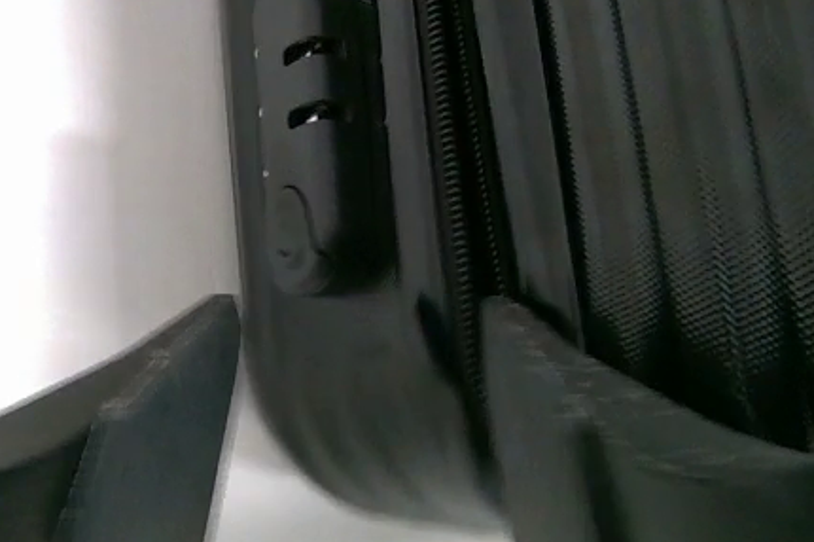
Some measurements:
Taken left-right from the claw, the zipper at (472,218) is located 21 millimetres right.
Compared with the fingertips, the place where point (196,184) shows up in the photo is higher.
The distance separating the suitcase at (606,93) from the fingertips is 64 millimetres.
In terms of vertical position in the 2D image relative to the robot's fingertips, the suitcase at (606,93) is further up.
